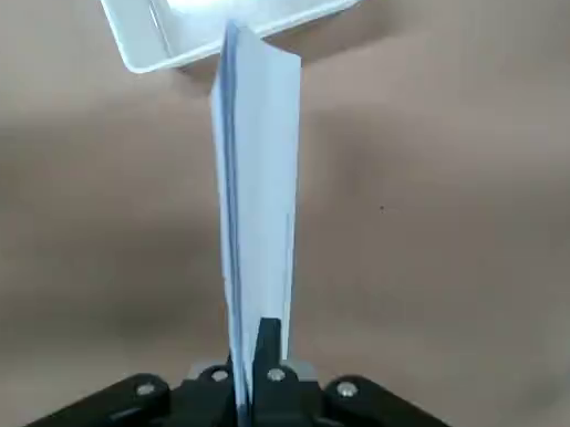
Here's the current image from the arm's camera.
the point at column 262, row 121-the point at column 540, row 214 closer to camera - The point at column 262, row 121
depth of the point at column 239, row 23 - 0.462 meters
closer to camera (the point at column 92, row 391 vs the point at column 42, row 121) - The point at column 42, row 121
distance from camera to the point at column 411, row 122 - 0.482 meters
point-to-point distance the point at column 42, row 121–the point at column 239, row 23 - 0.263 meters
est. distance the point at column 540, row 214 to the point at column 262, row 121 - 0.474 meters
